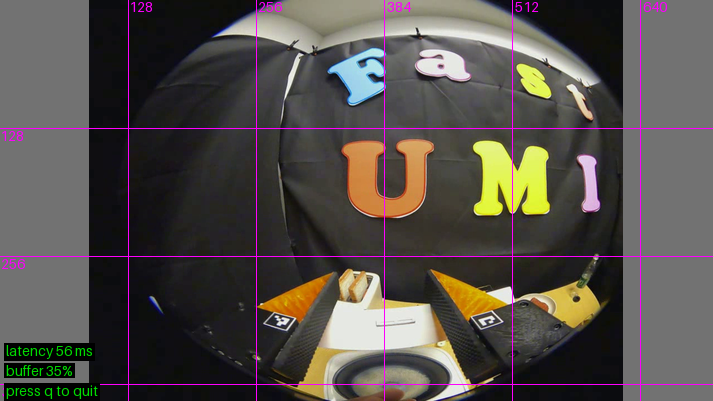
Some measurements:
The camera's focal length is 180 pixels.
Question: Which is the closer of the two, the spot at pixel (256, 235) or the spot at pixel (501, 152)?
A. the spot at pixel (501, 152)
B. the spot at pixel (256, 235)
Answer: A.

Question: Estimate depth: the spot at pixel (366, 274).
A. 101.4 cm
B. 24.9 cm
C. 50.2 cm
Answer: C.

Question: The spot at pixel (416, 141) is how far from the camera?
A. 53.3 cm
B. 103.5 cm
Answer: A.

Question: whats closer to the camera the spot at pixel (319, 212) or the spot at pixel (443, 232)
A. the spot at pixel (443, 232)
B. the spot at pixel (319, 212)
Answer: A.

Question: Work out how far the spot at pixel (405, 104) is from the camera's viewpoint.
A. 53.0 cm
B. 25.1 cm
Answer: A.

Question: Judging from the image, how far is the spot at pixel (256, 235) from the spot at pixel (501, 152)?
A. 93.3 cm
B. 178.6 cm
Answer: A.

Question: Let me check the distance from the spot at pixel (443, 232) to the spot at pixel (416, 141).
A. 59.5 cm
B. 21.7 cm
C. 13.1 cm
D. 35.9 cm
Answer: D.

